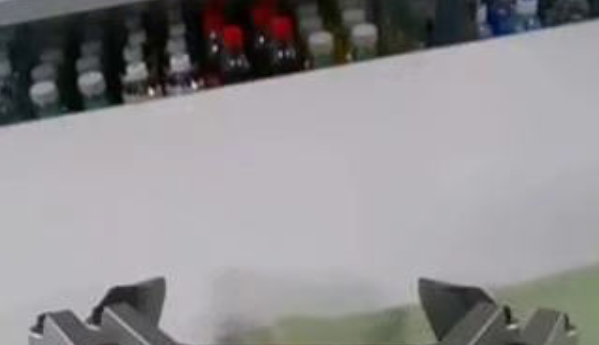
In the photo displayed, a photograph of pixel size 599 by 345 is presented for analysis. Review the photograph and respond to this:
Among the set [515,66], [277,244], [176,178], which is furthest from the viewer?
[515,66]

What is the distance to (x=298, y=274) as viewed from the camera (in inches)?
10.40

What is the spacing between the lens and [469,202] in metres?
0.292

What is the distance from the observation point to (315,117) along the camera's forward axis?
1.174 ft

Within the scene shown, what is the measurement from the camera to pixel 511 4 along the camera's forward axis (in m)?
1.028

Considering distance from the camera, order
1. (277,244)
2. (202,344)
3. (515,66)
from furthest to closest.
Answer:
(515,66) → (277,244) → (202,344)

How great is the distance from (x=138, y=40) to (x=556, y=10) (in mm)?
685

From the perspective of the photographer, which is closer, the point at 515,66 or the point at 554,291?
the point at 554,291

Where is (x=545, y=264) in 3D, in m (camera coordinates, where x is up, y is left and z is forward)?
(-0.037, -0.098, 0.259)

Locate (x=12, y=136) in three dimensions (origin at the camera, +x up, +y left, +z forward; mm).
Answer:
(22, 178, 371)

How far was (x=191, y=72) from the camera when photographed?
0.938 meters

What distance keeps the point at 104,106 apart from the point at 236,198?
0.695 metres

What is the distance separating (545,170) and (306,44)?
2.410ft

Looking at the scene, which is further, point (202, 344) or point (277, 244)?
point (277, 244)

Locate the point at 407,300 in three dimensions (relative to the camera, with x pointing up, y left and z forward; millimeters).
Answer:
(-50, -42, 250)

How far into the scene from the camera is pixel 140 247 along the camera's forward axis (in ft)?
0.928

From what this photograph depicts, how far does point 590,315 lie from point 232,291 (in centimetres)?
13.6

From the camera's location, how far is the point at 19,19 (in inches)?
32.98

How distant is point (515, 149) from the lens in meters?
0.320

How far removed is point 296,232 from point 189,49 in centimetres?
76.4

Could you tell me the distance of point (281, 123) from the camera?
356 millimetres

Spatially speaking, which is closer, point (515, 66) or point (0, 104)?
point (515, 66)
